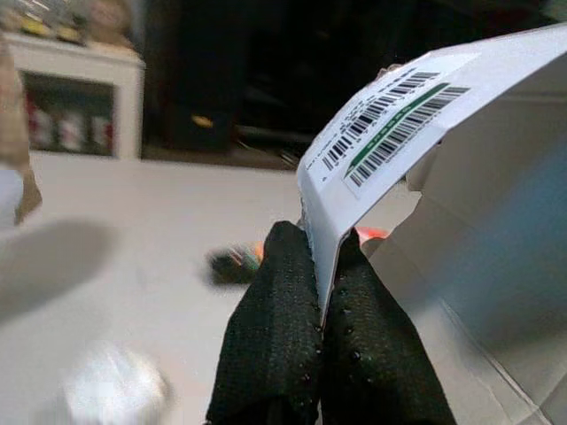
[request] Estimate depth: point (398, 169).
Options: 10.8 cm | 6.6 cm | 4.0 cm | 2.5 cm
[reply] 6.6 cm
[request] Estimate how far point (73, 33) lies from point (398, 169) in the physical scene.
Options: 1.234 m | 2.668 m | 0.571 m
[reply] 1.234 m
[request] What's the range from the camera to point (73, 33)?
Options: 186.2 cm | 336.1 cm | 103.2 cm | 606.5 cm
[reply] 103.2 cm
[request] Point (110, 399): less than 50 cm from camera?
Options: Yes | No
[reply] Yes
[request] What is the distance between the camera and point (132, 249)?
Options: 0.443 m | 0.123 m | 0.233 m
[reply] 0.443 m
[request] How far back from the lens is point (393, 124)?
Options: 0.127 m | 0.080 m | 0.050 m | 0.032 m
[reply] 0.080 m
